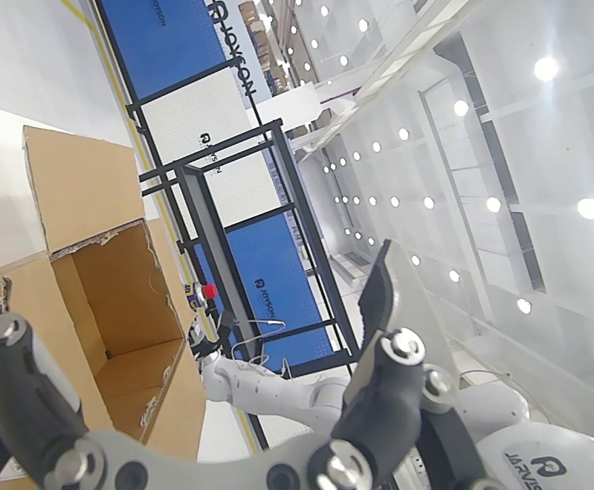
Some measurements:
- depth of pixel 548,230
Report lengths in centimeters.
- The depth is 502.2 centimeters.
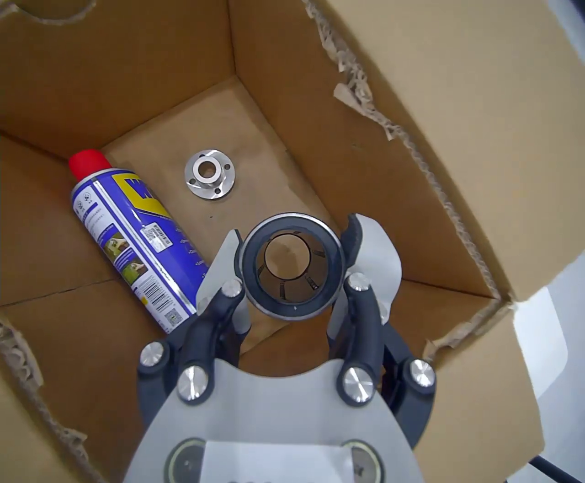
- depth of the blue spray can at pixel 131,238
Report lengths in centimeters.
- The depth is 17.6 centimeters.
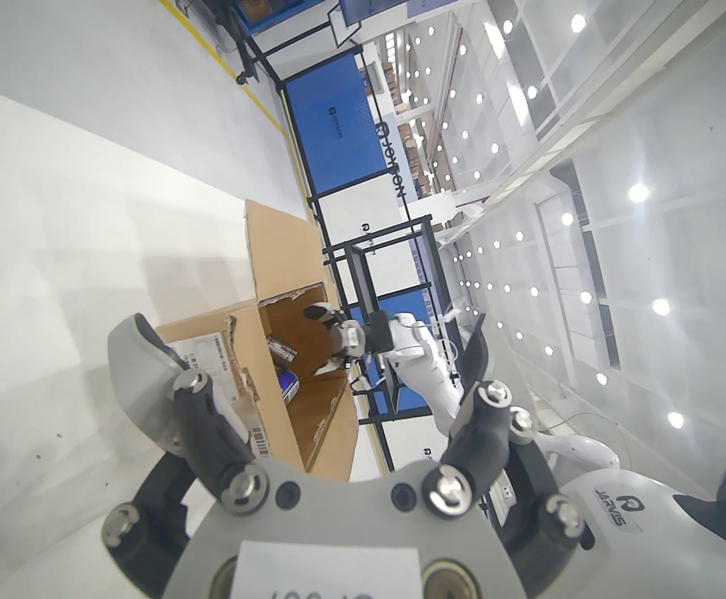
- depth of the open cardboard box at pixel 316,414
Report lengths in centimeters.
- The depth is 49.1 centimeters.
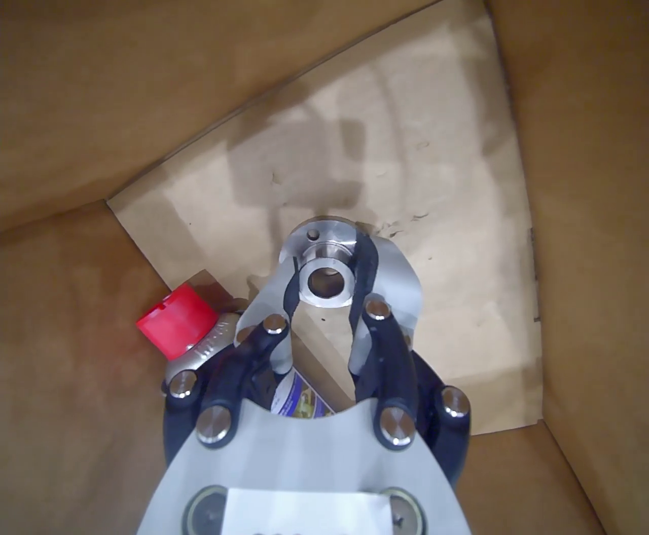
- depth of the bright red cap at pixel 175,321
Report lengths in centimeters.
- The depth is 12.1 centimeters.
